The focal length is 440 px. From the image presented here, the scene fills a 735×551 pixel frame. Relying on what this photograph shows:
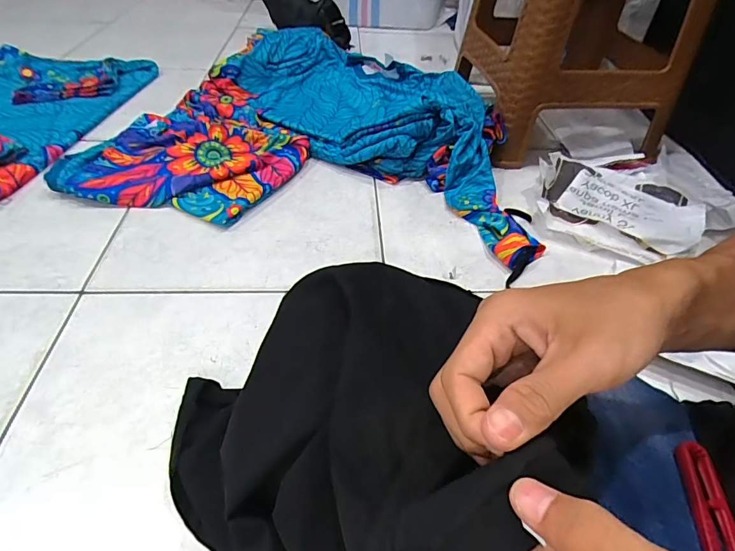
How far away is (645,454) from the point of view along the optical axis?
29.1 cm

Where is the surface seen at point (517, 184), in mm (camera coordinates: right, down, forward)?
(273, -166, 801)

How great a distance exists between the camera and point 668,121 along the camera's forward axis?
0.828 m

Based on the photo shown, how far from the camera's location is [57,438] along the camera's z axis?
440 mm

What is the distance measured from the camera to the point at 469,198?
72.2cm

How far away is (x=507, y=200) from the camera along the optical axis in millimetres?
764

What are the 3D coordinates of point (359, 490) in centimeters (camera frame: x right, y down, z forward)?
(-0.4, 12.0, 24.5)

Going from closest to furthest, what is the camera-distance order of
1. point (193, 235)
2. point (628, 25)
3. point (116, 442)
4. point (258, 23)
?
point (116, 442) < point (193, 235) < point (628, 25) < point (258, 23)

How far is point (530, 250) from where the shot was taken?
0.641 m

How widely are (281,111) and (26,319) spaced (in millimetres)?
569

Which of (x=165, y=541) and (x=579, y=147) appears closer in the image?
(x=165, y=541)

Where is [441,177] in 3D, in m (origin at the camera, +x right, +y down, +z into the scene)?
(0.127, -0.169, 0.759)

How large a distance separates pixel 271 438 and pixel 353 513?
0.320 ft

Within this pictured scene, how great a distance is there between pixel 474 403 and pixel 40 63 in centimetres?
126.5

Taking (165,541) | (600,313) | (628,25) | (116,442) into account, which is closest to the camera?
(600,313)

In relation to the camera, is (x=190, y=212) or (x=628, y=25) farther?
(x=628, y=25)

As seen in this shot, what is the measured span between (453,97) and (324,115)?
25.3 cm

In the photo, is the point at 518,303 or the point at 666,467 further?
the point at 666,467

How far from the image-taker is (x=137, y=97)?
36.54 inches

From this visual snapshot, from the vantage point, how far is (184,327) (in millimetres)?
539

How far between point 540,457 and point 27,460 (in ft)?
1.556

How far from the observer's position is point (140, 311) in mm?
553

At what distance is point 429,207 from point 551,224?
0.192 meters
